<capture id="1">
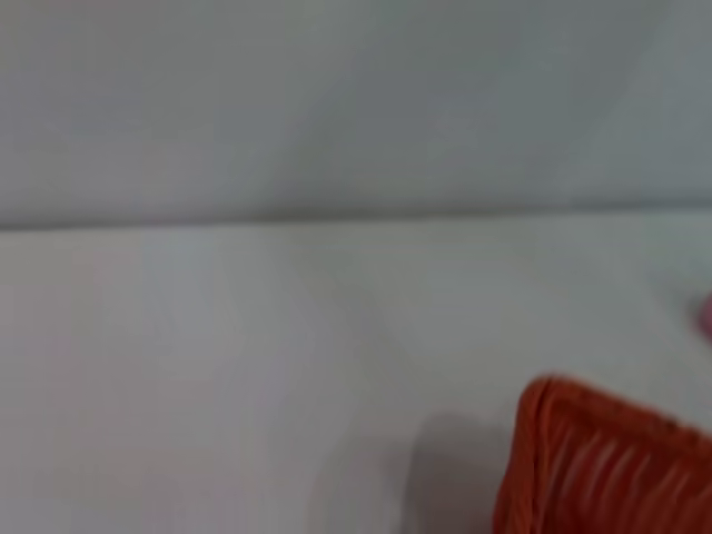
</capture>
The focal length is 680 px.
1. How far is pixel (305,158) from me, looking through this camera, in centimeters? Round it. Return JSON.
{"result_cm": 51}
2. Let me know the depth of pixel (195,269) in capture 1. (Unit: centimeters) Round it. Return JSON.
{"result_cm": 47}
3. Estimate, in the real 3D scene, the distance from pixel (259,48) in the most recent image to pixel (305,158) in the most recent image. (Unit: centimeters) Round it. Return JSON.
{"result_cm": 10}
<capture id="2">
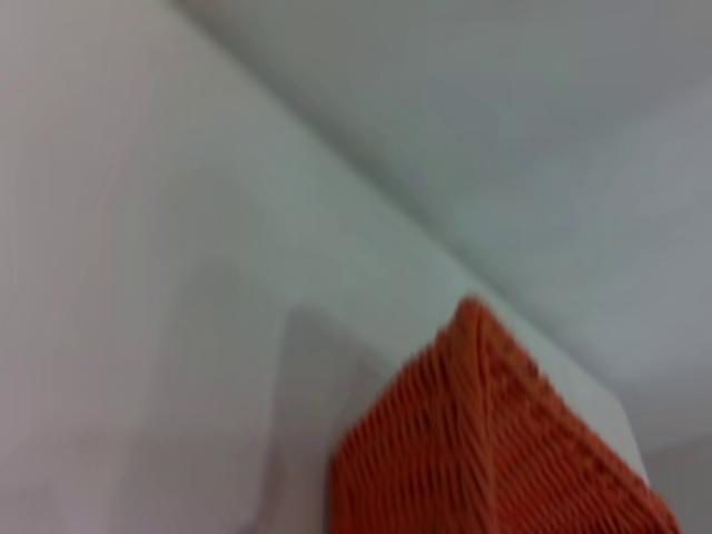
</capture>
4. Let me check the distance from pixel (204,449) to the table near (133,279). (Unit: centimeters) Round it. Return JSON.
{"result_cm": 7}
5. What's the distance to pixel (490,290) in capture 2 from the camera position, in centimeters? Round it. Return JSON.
{"result_cm": 60}
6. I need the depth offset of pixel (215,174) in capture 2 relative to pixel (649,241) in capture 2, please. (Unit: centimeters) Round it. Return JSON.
{"result_cm": -22}
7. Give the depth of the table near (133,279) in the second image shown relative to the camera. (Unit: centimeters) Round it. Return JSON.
{"result_cm": 27}
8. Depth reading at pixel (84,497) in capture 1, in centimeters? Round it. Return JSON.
{"result_cm": 34}
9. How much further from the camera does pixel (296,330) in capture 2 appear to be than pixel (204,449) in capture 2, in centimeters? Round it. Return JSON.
{"result_cm": 8}
